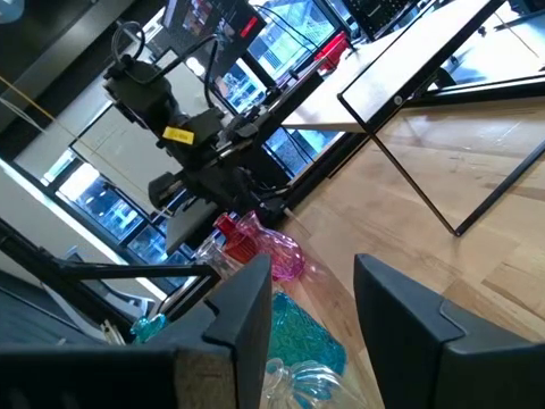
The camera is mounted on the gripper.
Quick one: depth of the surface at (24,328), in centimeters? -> It's roughly 300.6 cm from the lens.
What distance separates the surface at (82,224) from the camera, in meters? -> Looks like 3.514 m.
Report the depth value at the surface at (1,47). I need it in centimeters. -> The depth is 315.2 cm.
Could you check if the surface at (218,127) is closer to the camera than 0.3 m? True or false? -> False
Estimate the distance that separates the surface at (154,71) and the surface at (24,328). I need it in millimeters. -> 3354 mm
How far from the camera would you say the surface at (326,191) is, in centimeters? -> It's 70.4 cm away.
